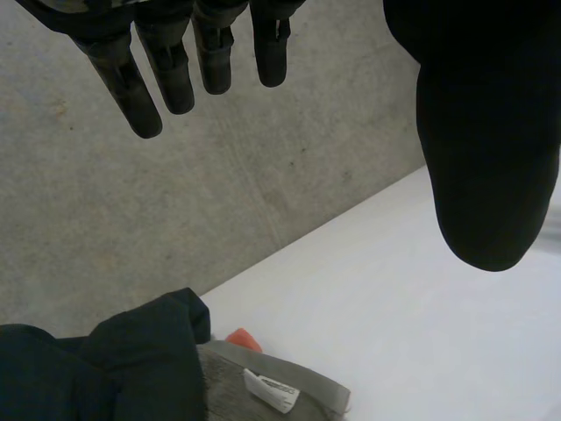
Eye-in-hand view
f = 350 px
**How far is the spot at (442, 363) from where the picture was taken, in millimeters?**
295 millimeters

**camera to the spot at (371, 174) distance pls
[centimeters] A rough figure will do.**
81 centimeters

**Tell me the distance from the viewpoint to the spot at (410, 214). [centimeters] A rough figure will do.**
62 centimeters

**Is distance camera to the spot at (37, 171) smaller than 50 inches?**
Yes

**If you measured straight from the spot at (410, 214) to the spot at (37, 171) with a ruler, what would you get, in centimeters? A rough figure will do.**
64 centimeters

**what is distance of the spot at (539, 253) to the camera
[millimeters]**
374 millimeters

